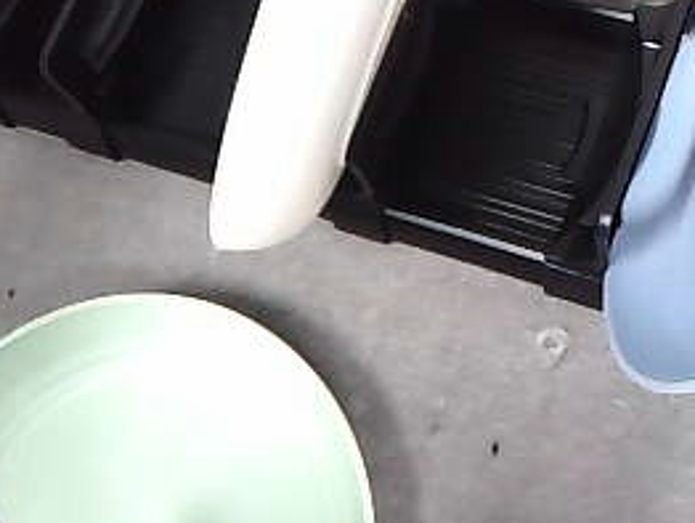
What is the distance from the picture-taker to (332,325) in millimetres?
468

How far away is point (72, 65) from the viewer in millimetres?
465

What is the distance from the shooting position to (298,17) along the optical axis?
0.303 m

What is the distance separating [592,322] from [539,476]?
0.060m

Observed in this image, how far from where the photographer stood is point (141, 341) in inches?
19.00

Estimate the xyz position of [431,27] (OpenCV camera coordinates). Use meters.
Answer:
(0.032, -0.088, 0.449)

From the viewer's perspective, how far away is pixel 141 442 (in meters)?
0.472

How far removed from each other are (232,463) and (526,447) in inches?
4.43

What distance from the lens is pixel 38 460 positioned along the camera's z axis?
1.579 ft

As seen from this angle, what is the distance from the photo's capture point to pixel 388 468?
1.461 feet

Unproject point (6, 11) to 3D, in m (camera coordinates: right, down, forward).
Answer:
(-0.140, -0.103, 0.503)

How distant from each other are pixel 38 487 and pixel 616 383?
0.228m

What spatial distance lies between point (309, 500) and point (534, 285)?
0.116 metres

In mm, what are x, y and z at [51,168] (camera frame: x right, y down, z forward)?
(-127, -40, 524)

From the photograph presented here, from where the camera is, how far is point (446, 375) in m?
0.449

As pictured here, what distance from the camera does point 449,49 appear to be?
0.477 metres
